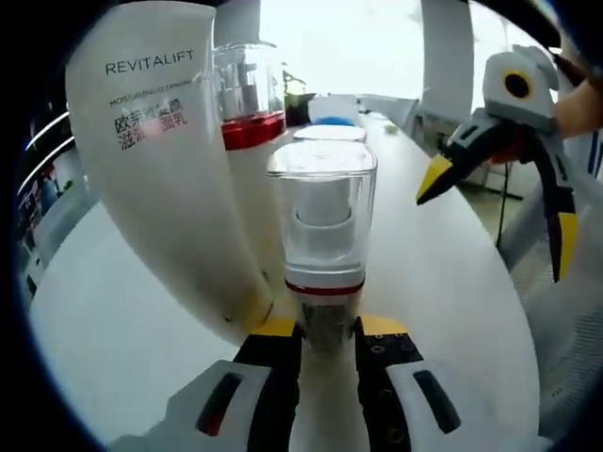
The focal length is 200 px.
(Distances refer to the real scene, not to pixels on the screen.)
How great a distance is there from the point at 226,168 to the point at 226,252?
3.0 centimetres

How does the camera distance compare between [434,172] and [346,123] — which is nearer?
[434,172]

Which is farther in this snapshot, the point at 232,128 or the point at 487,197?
the point at 487,197

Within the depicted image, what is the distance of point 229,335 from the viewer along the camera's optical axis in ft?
0.259

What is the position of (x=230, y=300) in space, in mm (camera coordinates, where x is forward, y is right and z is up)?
(74, -38, -29)

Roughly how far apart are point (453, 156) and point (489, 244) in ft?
0.444

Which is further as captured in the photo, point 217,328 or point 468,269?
point 468,269

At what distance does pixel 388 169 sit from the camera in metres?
0.351

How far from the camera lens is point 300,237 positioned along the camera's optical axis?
0.061 metres

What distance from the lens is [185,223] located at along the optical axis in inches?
1.79

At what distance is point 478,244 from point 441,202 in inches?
3.63

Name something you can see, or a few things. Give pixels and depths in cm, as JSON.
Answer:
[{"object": "tube", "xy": [165, 160], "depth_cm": 3.5}, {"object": "small pump bottle", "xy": [321, 235], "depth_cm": 5.9}]

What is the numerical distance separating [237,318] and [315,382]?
0.215ft

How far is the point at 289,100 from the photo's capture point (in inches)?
27.74

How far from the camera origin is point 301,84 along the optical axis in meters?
0.768

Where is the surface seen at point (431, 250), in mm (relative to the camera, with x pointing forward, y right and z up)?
(184, 115, -20)

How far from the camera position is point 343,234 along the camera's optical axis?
59 millimetres

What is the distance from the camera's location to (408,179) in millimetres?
316
